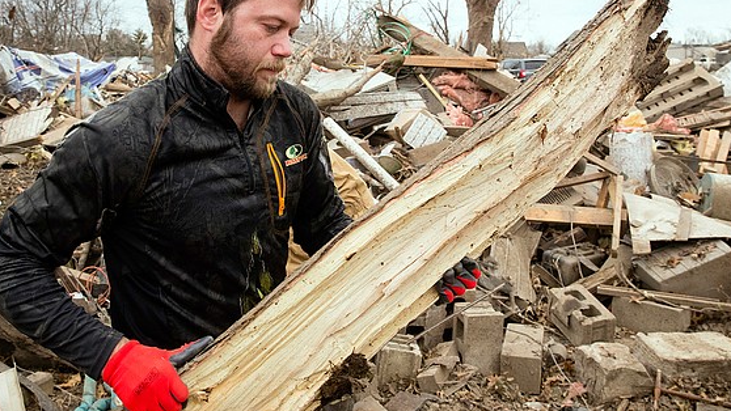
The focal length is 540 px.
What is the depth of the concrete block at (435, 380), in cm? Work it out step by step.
Edges: (415, 378), (447, 378)
Real size: about 22.2 cm
Size in pixels = 447 - 415 = 32 px
Depth = focal length * real size / size in pixels = 540 * 22.2 / 32 = 374.6 cm
